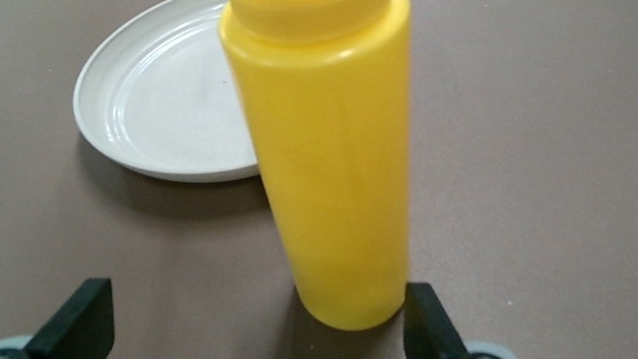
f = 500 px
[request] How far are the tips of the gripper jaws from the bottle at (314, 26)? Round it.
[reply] approx 10 centimetres
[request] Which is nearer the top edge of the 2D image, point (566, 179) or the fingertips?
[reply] point (566, 179)
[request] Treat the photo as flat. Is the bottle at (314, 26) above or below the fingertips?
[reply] above
